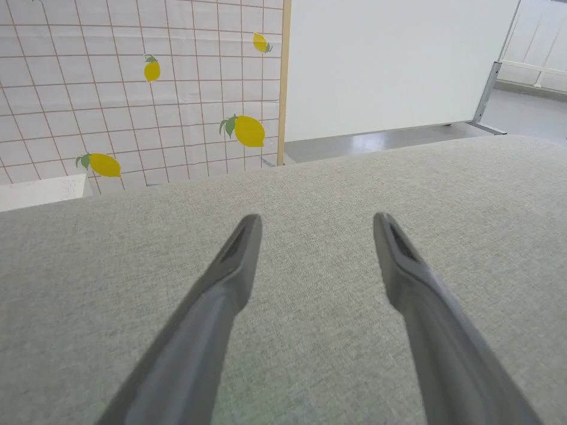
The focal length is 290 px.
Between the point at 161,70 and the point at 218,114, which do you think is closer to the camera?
the point at 161,70

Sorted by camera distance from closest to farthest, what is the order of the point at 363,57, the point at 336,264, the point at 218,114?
the point at 336,264 → the point at 218,114 → the point at 363,57

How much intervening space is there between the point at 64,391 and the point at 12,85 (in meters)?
0.650

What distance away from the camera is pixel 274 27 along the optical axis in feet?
2.110

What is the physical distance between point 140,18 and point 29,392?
63.8 cm

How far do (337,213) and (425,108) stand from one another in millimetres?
1238

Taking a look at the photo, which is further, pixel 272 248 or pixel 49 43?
pixel 49 43

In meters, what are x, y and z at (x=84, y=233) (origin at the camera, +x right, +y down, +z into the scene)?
(-0.123, 0.013, 0.187)

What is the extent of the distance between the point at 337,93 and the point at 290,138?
22.8 cm

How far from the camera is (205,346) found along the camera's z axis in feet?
0.214

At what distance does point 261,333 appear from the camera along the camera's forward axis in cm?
13.2

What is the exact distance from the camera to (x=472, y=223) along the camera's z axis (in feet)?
0.680

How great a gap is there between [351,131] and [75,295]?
109.7 centimetres

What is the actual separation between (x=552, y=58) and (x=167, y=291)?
3606 millimetres

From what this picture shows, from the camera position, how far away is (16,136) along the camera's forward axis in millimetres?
572

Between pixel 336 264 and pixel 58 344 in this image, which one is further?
pixel 336 264

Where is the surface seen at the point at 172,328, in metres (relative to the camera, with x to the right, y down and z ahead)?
(-0.024, 0.025, 0.066)

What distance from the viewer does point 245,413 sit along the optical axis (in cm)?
10.6

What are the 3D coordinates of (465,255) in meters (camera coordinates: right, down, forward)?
(0.116, 0.028, 0.178)

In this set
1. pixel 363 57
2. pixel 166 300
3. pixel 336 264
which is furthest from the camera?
pixel 363 57

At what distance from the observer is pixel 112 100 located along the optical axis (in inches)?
23.77

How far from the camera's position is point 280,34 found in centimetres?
65.7

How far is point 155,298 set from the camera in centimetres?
14.5
